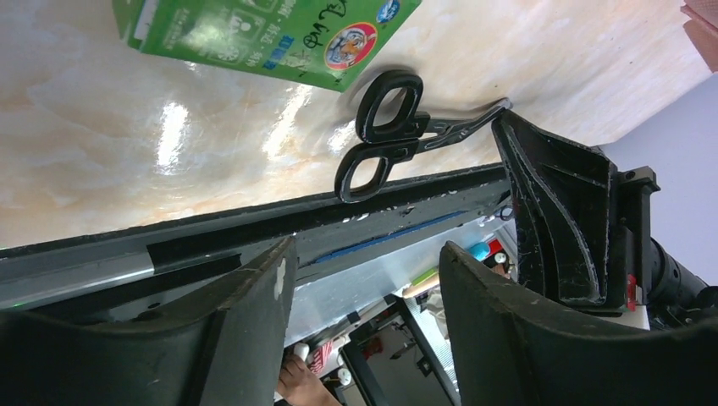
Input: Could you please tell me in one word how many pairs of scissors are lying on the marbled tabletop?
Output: One
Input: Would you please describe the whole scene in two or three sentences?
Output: A wrist-level camera looks down at a glossy, cream marbled tabletop holding a pair of black-handled scissors and a green printed package. A black gripper-like device reaches in from the right near the tip of the scissors, and two dark, blurry fingers show at the bottom edge. Beyond the table edge, a person's hand and some cluttered items can be seen below.
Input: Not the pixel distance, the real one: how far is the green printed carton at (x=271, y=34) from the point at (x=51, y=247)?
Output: roughly 14.1 cm
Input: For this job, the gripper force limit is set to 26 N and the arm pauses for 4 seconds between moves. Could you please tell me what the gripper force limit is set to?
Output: The gripper force limit is set to 26 N.
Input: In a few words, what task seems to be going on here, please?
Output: Apparently picking up or moving the scissors.
